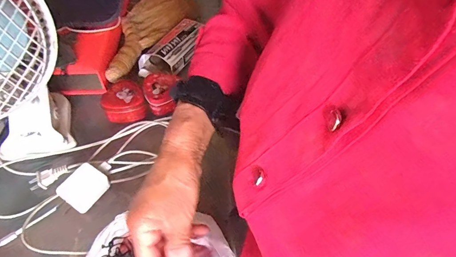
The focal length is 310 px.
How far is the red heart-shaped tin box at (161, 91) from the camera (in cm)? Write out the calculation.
Opposite edges: (159, 72), (159, 116)
True size ≈ 7.8 cm
Size in the image = 116 - 72 = 44 px
Depth = focal length · true size / size in the image = 310 · 7.8 / 44 = 55.0 cm
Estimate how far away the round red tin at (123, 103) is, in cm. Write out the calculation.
Opposite edges: (100, 101), (145, 101)
True size ≈ 7.9 cm
Size in the image = 145 - 100 = 45 px
Depth = focal length · true size / size in the image = 310 · 7.9 / 45 = 54.4 cm
